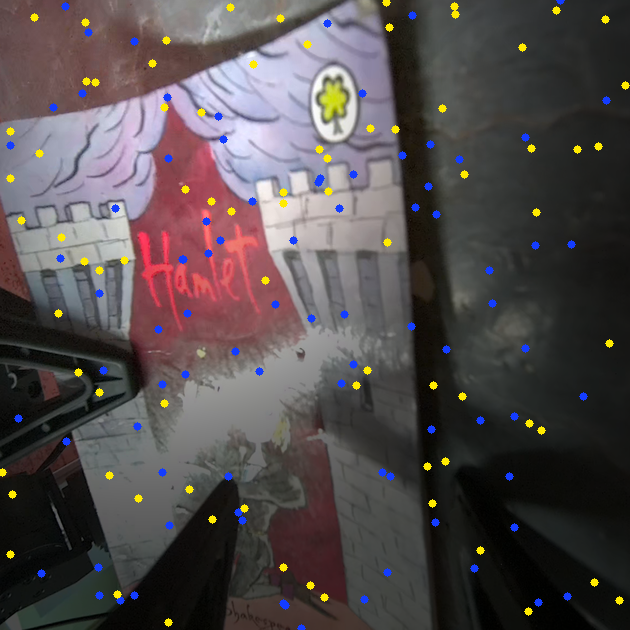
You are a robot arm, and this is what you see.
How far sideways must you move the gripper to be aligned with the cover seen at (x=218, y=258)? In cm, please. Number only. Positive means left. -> +3.3
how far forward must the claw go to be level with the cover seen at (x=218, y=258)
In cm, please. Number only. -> 3.6
